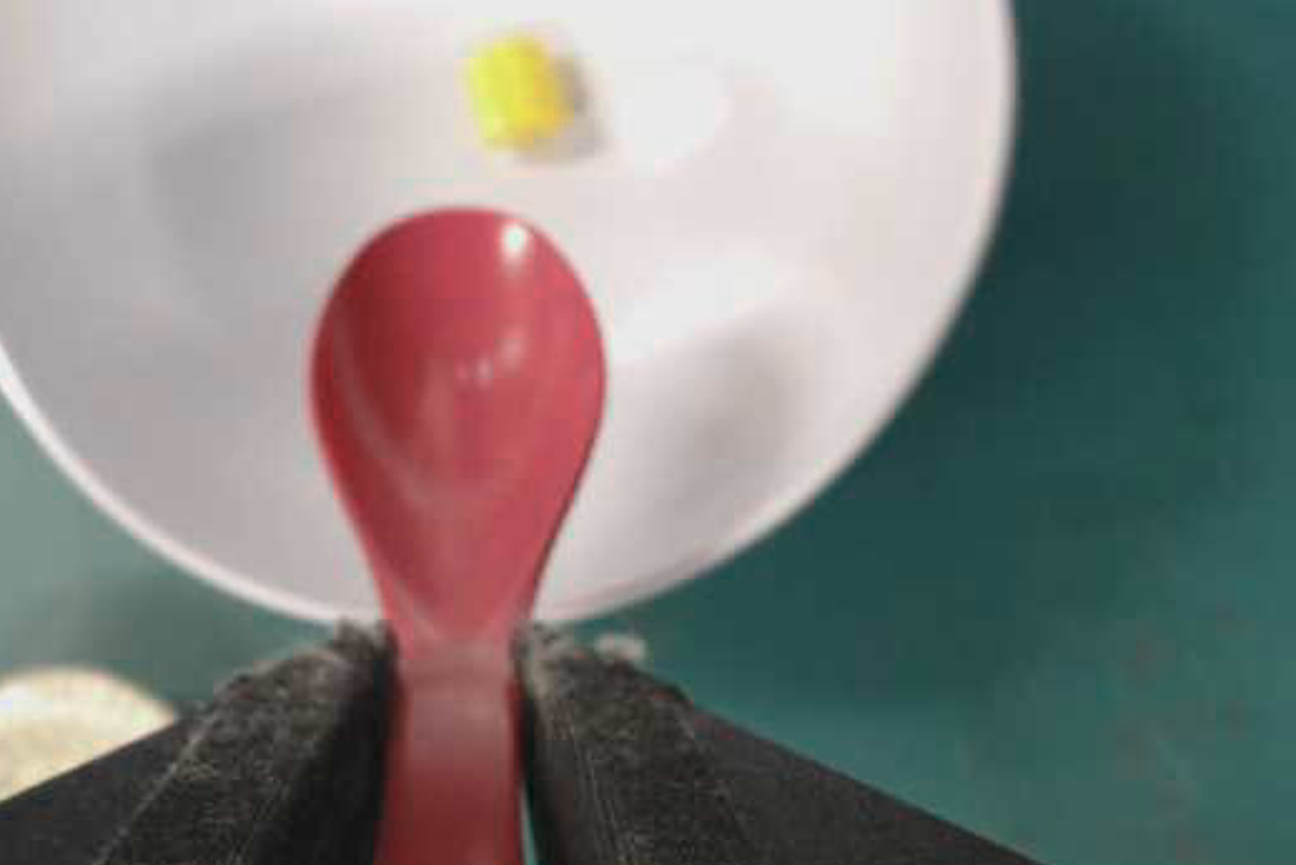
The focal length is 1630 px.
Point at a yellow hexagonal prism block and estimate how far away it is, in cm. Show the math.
Pixel: (515, 91)
Edge pixels: (506, 35), (530, 145)
Size in pixels = sqrt((530 - 506)^2 + (145 - 35)^2) = 113 px
Physical size ≈ 1.8 cm
Distance = focal length * physical size / size in pixels = 1630 * 1.8 / 113 = 26.0 cm
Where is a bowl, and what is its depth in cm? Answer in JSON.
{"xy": [144, 129], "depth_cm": 26.5}
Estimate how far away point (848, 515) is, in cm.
27.9
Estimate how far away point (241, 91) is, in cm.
27.6
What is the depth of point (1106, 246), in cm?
27.3
